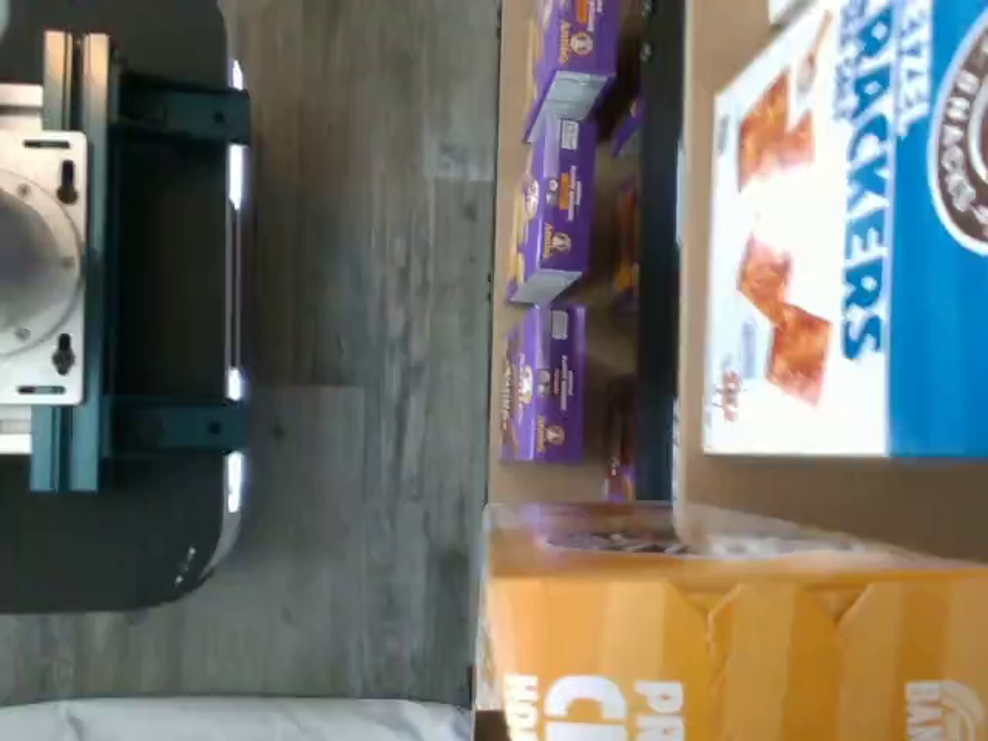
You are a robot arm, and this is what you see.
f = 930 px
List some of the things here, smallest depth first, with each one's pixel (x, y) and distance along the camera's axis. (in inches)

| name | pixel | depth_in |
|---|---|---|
| blue white cracker box | [848, 294] | 9.9 |
| purple snack box | [542, 389] | 32.1 |
| purple snack box | [550, 250] | 32.4 |
| purple snack box | [575, 62] | 33.0 |
| purple snack box | [627, 135] | 39.0 |

